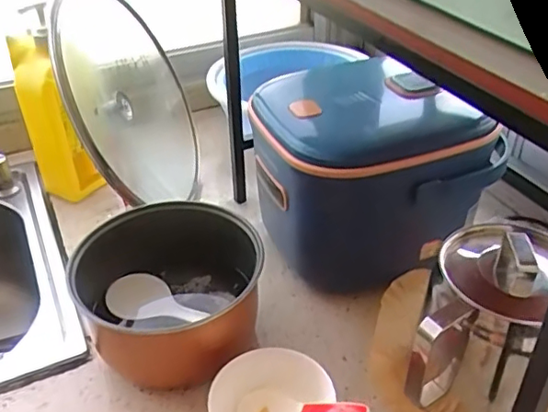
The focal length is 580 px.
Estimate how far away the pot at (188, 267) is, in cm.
62.9
